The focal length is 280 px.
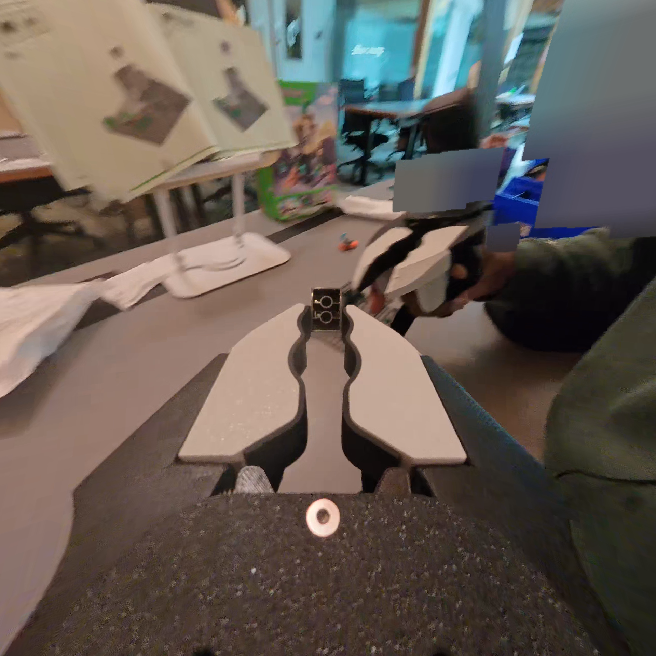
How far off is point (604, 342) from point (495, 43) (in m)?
1.27

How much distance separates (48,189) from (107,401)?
1.62 meters

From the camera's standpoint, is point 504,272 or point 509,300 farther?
point 509,300

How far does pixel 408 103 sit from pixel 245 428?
16.478ft

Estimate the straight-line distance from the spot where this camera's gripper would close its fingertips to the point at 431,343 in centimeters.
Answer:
28.7

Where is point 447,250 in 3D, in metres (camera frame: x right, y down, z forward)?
(0.087, -0.057, 0.200)

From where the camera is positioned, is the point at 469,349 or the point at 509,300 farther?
the point at 469,349

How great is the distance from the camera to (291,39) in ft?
14.96

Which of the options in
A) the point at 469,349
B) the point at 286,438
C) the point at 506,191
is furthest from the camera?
the point at 506,191

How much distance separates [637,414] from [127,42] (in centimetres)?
60.5

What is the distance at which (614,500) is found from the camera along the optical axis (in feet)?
0.62

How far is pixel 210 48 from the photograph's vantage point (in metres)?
0.41

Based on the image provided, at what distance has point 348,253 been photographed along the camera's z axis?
1.911 feet

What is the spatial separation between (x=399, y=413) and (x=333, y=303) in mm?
77

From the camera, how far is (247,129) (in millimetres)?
459

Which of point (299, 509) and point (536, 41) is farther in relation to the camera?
point (536, 41)

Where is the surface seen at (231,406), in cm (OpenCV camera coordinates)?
(-2.6, 2.1, 7.5)

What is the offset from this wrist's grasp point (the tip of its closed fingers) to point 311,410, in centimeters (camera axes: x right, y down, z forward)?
(-1.7, 10.0, 15.9)

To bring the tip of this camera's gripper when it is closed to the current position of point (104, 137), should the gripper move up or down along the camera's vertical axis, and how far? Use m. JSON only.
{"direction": "up", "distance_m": 0.209}

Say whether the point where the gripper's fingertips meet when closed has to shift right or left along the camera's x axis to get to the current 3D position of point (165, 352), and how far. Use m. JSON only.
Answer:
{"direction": "left", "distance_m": 0.211}

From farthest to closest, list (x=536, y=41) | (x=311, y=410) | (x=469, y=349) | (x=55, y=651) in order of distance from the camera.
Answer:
(x=536, y=41)
(x=469, y=349)
(x=311, y=410)
(x=55, y=651)

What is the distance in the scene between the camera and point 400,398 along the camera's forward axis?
3.09 inches

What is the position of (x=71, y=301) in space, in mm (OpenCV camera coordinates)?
(-330, -34, 355)

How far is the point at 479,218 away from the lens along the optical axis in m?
0.23

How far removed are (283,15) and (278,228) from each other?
5.94 meters

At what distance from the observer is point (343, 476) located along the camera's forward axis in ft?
0.83

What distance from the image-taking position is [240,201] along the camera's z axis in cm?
53.1
